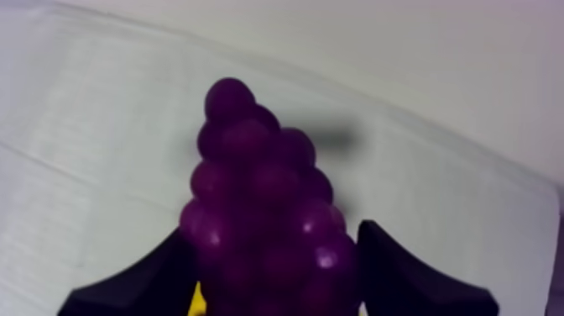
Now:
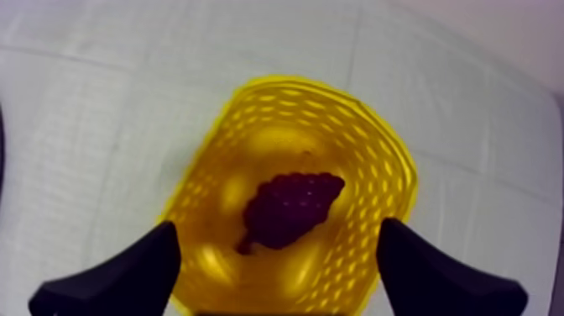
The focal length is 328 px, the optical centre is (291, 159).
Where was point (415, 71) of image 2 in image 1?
[405, 195]
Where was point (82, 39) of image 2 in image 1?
[42, 149]
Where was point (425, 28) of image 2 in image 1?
[424, 139]
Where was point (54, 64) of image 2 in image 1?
[17, 173]
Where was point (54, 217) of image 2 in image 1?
out of view
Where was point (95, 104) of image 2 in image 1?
[59, 227]
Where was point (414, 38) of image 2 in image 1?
[410, 153]
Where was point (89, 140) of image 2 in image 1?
[57, 263]
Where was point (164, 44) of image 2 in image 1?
[124, 167]
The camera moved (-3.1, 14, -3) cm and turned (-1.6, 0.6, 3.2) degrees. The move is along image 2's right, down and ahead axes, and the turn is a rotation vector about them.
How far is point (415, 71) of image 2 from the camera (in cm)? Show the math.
In image 1: (405, 195)
Lens distortion: too large to triangulate
Depth ≈ 39.4 cm
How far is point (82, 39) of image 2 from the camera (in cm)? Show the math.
In image 1: (42, 149)
Lens distortion: too large to triangulate
Depth ≈ 31.4 cm
